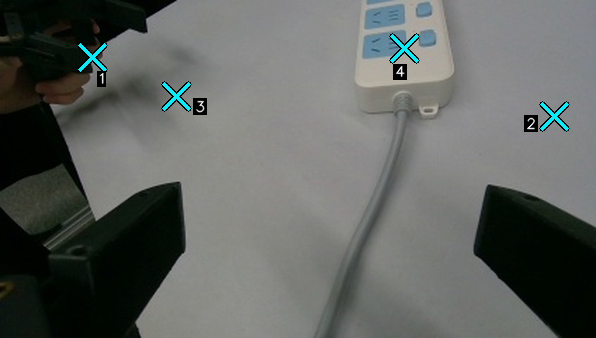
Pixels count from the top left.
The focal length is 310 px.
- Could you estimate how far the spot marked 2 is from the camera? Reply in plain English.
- It's 20.0 cm away.
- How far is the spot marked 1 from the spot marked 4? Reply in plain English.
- Roughly 33.1 cm.
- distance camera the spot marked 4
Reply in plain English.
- Roughly 23.8 cm.
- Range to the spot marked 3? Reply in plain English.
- Around 34.6 cm.
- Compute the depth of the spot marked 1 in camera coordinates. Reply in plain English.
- That's 34.0 cm.
